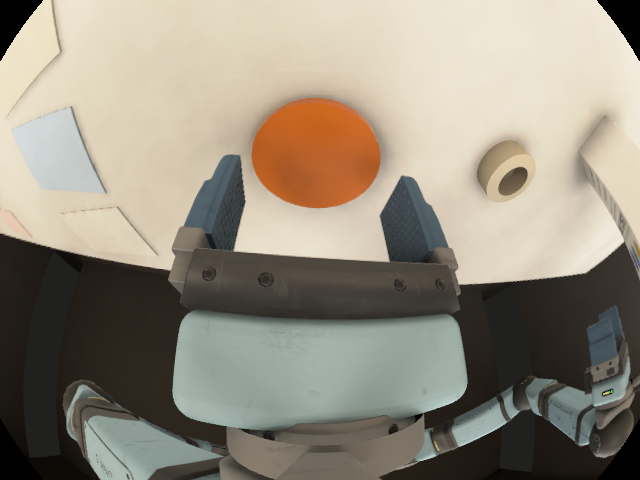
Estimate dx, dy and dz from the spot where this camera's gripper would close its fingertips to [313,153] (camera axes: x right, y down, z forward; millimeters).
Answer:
(-4, -26, 11)

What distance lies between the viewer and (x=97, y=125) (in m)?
0.10

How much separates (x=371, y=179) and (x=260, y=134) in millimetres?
84

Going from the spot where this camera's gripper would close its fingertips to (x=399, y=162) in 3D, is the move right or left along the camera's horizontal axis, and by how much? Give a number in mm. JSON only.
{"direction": "right", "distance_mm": 63}

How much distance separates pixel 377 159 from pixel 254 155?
3.32 inches

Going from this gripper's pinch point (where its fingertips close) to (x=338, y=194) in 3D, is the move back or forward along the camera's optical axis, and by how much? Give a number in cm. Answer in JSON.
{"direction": "forward", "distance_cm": 4.1}

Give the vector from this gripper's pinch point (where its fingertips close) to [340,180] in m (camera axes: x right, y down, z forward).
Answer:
(0.015, -0.012, 0.030)

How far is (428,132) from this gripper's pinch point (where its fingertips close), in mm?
92

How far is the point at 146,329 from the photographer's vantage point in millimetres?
1708

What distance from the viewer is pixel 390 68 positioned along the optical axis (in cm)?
9.8

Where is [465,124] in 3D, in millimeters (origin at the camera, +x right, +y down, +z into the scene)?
(108, -86, 123)

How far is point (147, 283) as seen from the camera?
198.4cm

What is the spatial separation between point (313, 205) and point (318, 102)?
87mm

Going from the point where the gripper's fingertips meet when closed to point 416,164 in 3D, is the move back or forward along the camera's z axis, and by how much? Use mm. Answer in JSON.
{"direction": "forward", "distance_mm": 32}

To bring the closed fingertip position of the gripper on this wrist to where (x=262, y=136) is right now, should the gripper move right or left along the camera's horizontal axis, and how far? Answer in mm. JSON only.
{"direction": "left", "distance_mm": 37}

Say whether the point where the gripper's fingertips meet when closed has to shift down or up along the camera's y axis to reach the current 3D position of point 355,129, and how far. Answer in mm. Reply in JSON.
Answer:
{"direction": "up", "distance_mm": 36}

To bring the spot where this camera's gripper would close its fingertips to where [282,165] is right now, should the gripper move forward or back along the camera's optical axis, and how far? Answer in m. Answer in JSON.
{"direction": "forward", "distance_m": 0.020}

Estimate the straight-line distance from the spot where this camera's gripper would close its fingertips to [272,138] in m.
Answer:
0.04

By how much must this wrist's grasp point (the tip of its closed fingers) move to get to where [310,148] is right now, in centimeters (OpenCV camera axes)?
(-0.6, -2.8, 0.8)

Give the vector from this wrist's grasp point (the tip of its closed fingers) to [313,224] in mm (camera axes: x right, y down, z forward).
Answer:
(-6, 16, 95)
